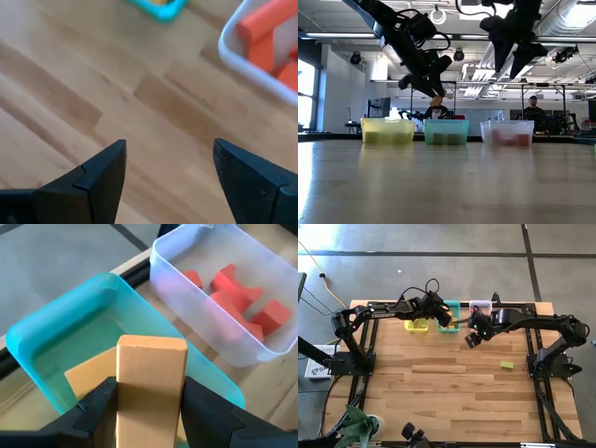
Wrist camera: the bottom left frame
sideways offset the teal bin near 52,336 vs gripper Left by 9.5 cm.
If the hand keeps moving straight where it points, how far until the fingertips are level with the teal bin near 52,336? 13.5 cm.
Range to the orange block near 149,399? 9.7 cm.
